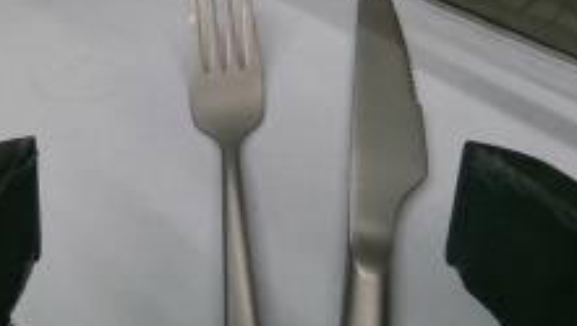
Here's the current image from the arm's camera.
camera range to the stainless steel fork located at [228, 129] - 173 millimeters
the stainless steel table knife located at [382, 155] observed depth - 168 millimeters
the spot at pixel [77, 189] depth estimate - 159 millimeters
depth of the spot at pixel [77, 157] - 166 millimeters
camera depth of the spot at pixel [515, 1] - 188 millimeters
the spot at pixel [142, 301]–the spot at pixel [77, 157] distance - 51 millimeters
